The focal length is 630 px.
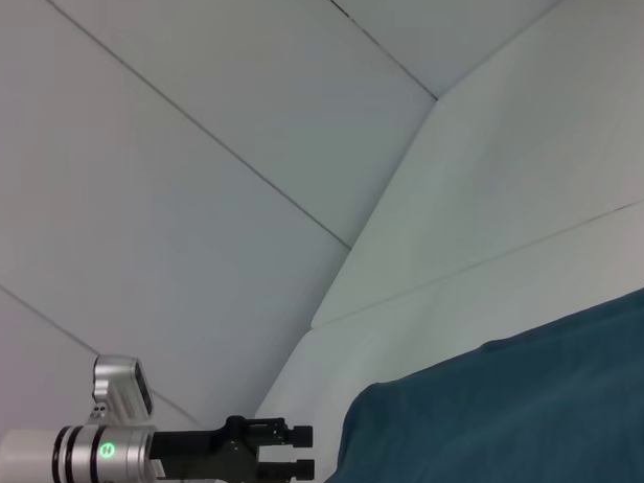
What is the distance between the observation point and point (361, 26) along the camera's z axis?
1.258 meters

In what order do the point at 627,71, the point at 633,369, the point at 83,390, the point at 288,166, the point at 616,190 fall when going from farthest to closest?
the point at 288,166 > the point at 83,390 > the point at 627,71 > the point at 616,190 > the point at 633,369

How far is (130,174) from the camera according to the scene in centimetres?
100.2

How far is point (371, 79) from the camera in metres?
1.253

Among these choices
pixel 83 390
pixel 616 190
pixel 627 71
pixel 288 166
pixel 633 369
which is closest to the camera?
pixel 633 369

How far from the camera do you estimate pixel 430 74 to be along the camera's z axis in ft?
4.199

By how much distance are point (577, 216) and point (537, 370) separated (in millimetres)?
187

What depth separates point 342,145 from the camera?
1.188m

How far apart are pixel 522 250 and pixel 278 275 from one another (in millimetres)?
532

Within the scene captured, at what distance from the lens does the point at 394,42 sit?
1.253 meters

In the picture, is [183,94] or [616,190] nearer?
[616,190]

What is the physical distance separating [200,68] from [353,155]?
1.037 feet

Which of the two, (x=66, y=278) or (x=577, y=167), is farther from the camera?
(x=66, y=278)

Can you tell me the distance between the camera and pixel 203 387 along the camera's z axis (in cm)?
98.5

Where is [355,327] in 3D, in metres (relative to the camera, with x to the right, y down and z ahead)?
(0.046, 0.116, 0.846)

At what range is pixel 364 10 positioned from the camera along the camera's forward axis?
1.228 meters

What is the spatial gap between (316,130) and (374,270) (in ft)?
1.153

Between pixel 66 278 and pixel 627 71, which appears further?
pixel 66 278

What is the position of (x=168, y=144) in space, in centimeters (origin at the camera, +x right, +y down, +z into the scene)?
(-24.9, -15.7, 103.8)

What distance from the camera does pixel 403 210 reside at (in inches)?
40.22

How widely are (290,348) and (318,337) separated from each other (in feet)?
0.397

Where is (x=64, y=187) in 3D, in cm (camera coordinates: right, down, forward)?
(-38.4, -8.0, 95.6)

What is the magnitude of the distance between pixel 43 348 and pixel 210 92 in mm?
490
